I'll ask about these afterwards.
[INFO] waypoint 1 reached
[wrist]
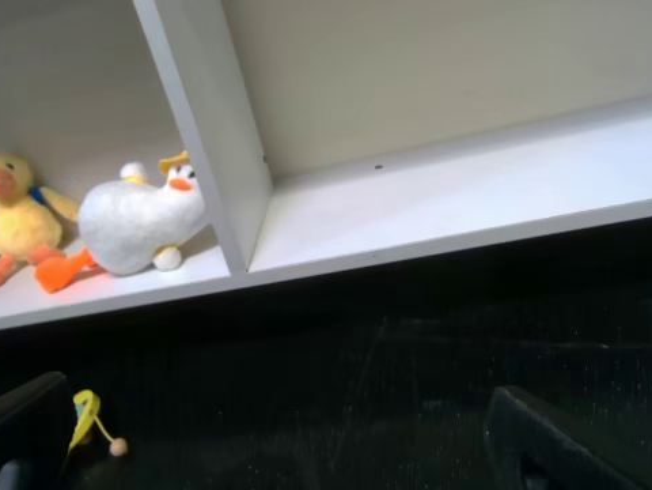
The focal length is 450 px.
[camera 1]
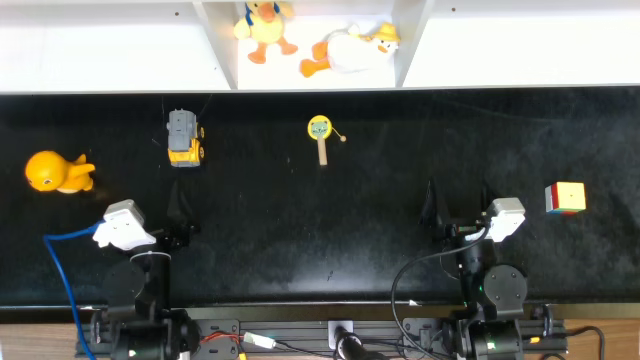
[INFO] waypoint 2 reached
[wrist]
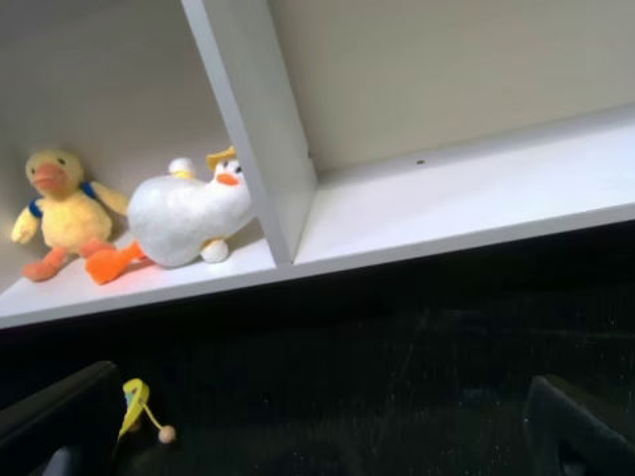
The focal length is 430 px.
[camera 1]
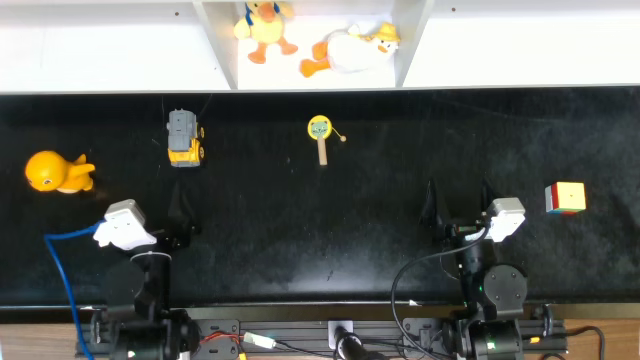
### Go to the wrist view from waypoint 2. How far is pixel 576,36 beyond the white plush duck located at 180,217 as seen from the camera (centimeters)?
5.8 cm farther.

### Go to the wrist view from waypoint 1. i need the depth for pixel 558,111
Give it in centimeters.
It's 46.2 cm away.

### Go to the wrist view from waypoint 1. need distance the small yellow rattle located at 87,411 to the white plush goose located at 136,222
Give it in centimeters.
The distance is about 14.7 cm.

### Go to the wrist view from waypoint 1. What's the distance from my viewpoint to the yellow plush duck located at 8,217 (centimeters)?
Estimated at 40.4 cm.

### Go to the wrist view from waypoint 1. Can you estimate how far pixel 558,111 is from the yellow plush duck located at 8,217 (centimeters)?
Around 55.0 cm, point to point.

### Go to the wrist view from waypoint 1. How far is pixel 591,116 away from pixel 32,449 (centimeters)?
Just about 50.0 cm.

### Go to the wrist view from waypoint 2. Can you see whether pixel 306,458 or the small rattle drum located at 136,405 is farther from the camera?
The small rattle drum located at 136,405 is the farther one.

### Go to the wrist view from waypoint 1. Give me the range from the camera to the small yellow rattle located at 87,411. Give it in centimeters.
Roughly 31.7 cm from the viewpoint.

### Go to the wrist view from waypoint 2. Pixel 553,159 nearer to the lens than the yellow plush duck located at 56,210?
Yes.

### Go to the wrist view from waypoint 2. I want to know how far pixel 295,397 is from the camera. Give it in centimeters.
It's 32.9 cm away.

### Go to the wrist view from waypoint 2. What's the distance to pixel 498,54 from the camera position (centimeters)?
41.6 cm, roughly.

